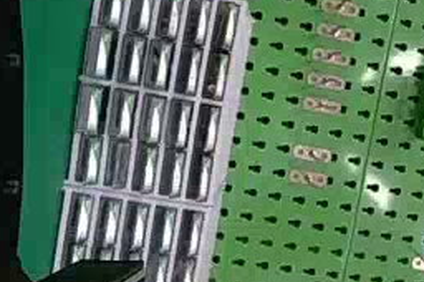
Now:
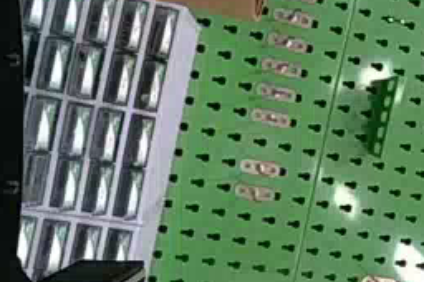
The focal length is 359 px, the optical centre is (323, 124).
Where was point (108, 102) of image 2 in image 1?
[179, 92]
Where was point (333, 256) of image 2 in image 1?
[384, 238]
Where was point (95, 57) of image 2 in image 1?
[167, 51]
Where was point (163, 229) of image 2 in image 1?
[224, 213]
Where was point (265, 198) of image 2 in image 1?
[319, 182]
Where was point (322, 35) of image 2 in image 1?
[369, 23]
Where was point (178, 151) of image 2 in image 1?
[235, 139]
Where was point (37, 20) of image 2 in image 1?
[116, 20]
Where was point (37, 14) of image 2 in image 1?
[116, 14]
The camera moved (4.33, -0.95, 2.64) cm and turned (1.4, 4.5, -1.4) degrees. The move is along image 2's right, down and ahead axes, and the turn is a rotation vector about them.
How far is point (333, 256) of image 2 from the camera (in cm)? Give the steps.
Match in image 1: (384, 238)
Lens distortion: small
Without the rotation = (384, 238) rotated by (-1.4, -4.5, 1.4) degrees = (353, 248)
Parallax in x = 353 - 333 = 20 px
Pixels from centre = 353 - 323 = 30 px
Depth = (focal length * move right - pixels from centre * move ahead) / parallax = (359 * 4.33 - 30 * 2.64) / 20 = (1554.47 - 79.2) / 20 = 1475.27 / 20 = 73.8 cm
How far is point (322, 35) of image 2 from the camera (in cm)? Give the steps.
Match in image 1: (369, 23)
Lens distortion: small
Without the rotation = (369, 23) rotated by (-1.4, -4.5, 1.4) degrees = (343, 34)
Parallax in x = 343 - 322 = 21 px
Pixels from centre = 343 - 323 = 20 px
Depth = (focal length * move right - pixels from centre * move ahead) / parallax = (359 * 4.33 - 20 * 2.64) / 21 = (1554.47 - 52.8) / 21 = 1501.67 / 21 = 71.5 cm
